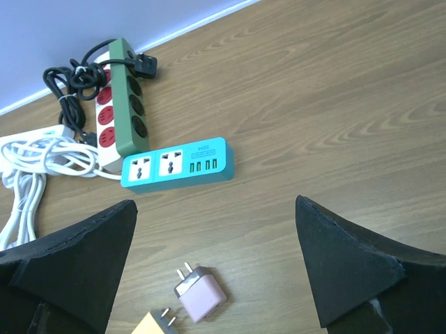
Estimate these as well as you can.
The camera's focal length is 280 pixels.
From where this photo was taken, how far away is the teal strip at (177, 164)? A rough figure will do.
0.36m
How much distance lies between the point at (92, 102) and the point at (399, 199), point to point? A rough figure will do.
0.53m
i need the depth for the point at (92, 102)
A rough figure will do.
0.53m
